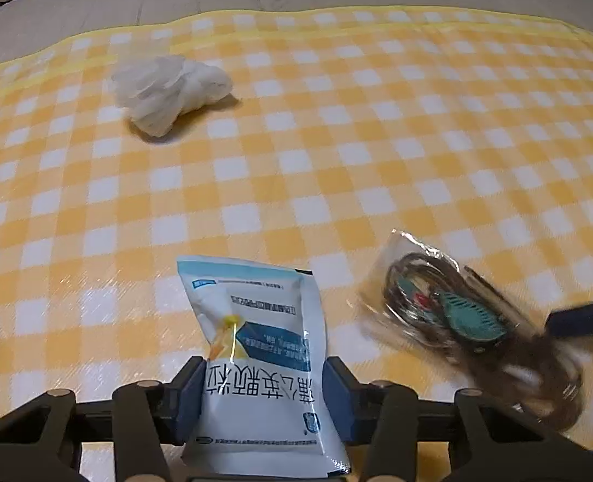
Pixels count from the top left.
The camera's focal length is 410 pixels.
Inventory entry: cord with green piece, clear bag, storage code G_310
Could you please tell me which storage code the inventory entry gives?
The storage code given is G_310.
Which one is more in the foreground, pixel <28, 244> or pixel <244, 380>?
pixel <244, 380>
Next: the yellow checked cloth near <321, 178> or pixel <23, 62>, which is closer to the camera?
the yellow checked cloth near <321, 178>
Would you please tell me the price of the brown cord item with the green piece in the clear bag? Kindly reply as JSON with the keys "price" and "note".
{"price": null, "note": "The price can't be told from the photo."}
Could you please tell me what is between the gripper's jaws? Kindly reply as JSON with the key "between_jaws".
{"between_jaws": "a white and blue packet with printed writing"}
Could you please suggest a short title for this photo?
Gripper and small items on checked cloth
